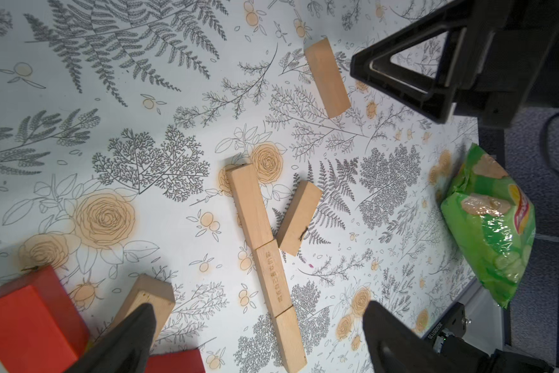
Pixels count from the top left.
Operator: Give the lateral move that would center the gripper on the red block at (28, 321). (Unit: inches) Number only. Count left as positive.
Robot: +5.3
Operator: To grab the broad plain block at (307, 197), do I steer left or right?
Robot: right
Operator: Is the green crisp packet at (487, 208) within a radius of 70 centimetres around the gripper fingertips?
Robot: Yes
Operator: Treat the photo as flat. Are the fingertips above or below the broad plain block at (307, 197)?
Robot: Below
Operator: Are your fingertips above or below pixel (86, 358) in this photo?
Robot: Above
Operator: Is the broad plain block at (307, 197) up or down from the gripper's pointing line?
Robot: down
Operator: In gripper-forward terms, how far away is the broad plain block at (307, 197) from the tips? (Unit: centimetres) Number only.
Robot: 14.3
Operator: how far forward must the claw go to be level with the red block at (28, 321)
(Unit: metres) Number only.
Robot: 0.018
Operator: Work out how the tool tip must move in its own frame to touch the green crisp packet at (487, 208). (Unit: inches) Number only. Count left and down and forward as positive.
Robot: -13.8, +3.2, +8.5
